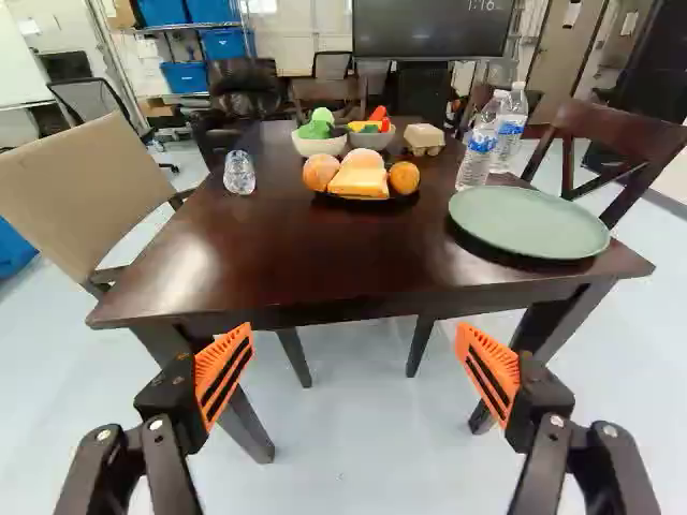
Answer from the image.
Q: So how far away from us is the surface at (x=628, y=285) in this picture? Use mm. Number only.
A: 1345
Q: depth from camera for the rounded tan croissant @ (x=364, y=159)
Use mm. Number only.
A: 588
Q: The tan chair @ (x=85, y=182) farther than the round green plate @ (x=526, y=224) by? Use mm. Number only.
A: 121
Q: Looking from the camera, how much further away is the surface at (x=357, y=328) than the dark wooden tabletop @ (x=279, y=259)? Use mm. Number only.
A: 761
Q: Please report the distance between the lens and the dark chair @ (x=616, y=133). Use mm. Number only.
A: 581
